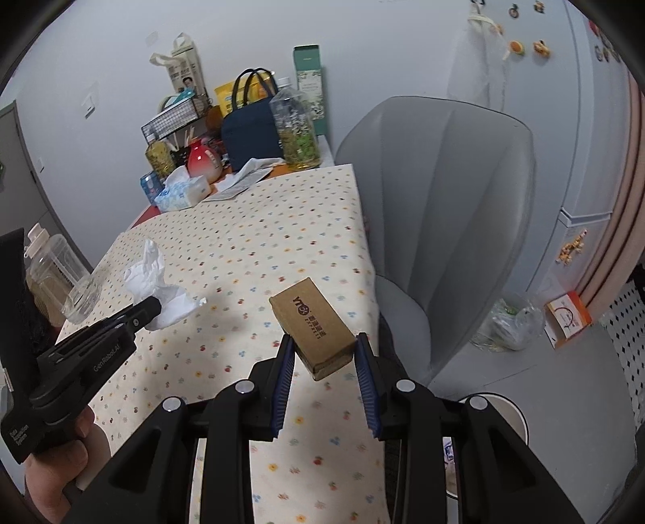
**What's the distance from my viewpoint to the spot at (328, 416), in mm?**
I'd say 178 millimetres.

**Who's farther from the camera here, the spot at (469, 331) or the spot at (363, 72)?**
The spot at (363, 72) is further away.

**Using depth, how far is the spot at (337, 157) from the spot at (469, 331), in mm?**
I get 484 millimetres.

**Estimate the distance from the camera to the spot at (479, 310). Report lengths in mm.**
I'd say 333 millimetres.

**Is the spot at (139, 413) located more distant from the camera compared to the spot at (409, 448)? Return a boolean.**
True

